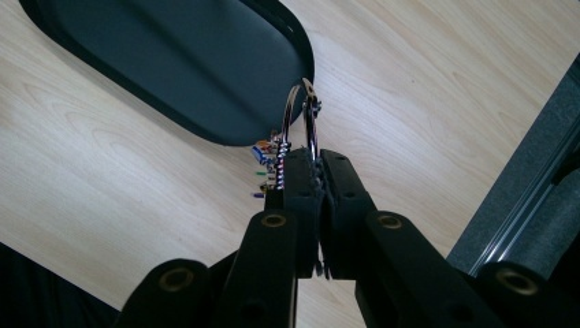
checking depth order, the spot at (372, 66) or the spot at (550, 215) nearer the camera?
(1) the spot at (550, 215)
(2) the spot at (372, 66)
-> 2
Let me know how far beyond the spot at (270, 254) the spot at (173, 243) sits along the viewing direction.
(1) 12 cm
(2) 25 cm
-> 2
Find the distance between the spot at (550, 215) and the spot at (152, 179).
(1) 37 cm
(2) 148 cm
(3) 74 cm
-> 2
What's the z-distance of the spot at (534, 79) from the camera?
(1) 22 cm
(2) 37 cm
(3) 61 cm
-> 2
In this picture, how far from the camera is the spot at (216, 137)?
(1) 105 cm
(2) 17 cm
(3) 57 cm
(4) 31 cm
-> 4
